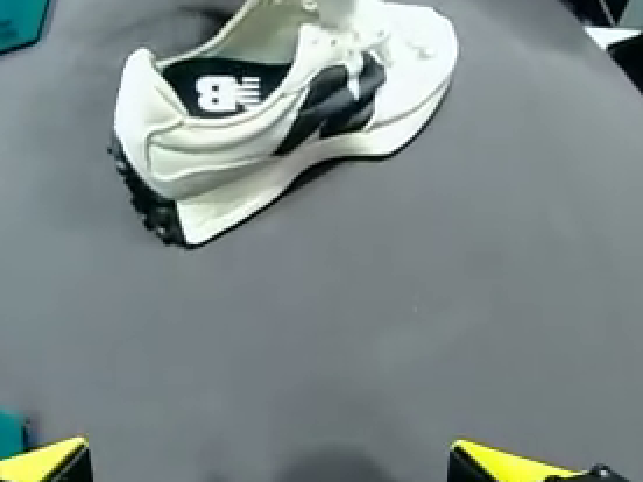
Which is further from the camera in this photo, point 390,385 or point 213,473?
point 390,385

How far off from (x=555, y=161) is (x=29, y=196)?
1.376 feet

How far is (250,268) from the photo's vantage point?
1.006 ft

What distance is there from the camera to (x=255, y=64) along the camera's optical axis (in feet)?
1.020

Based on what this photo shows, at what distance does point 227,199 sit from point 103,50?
24.5 cm

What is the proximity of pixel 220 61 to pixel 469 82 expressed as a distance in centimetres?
23.2

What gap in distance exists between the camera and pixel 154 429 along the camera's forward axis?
25.0 centimetres

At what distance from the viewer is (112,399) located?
0.842 ft

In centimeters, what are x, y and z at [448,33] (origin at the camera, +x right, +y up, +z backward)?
(10.5, 17.1, -37.2)

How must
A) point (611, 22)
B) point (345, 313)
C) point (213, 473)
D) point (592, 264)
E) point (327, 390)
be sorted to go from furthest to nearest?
point (611, 22), point (592, 264), point (345, 313), point (327, 390), point (213, 473)

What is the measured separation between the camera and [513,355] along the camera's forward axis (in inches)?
11.32

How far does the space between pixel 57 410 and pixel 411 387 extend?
0.210 meters

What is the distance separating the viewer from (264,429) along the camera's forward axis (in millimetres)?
256

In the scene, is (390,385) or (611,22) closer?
(390,385)

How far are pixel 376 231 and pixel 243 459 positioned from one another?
0.168 m

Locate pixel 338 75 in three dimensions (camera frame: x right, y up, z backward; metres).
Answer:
(0.011, 0.103, -0.295)

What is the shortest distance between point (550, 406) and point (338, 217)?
0.609ft

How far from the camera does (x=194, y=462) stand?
0.243m

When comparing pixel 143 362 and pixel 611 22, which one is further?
pixel 611 22

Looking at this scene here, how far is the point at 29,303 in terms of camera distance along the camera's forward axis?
0.927ft

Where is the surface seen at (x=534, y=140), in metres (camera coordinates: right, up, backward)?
(0.181, 0.087, -0.386)

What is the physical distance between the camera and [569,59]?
459 mm

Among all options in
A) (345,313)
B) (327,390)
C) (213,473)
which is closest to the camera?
(213,473)
